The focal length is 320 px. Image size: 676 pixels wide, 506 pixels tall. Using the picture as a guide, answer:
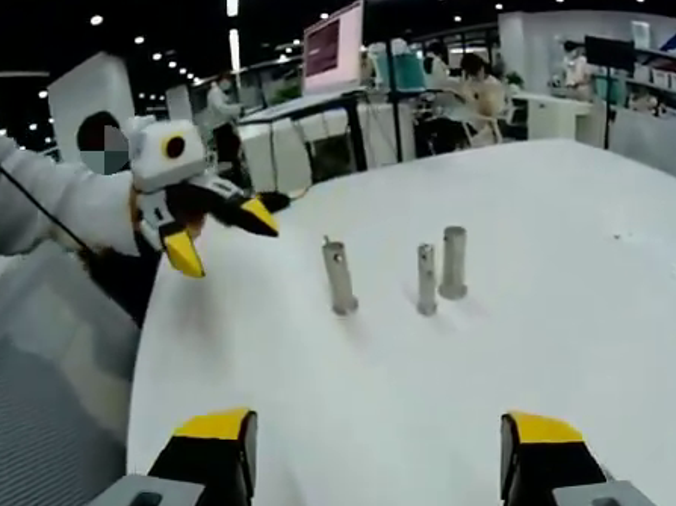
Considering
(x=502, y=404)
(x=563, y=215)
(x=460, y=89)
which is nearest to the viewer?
(x=502, y=404)

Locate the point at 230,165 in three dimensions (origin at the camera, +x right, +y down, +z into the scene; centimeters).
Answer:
(-104.1, -85.1, 289.1)

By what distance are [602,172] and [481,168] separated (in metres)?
0.301

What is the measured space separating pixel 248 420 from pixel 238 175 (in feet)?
10.851

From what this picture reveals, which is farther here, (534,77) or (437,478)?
(534,77)

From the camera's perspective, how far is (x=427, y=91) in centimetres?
169.0

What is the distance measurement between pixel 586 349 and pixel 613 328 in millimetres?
44

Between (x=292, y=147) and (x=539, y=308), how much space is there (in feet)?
6.365

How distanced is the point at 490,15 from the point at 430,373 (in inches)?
251.51

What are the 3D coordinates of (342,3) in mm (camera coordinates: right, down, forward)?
(-39, -4002, 3967)

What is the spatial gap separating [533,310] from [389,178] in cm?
42.0

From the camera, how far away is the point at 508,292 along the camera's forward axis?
0.869 ft

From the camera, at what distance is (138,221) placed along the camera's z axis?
313mm

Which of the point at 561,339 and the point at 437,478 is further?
the point at 561,339

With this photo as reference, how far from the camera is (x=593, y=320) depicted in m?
0.206

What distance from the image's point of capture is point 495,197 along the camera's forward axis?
1.504 ft

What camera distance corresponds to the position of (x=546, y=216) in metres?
0.379

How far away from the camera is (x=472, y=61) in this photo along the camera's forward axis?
6.186ft

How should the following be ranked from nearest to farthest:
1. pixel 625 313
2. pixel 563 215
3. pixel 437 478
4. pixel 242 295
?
pixel 437 478, pixel 625 313, pixel 242 295, pixel 563 215

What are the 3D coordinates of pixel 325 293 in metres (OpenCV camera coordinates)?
(-0.012, 0.040, 0.317)

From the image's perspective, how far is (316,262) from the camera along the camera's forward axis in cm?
37.6

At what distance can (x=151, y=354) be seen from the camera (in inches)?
10.96

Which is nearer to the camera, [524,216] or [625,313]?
[625,313]
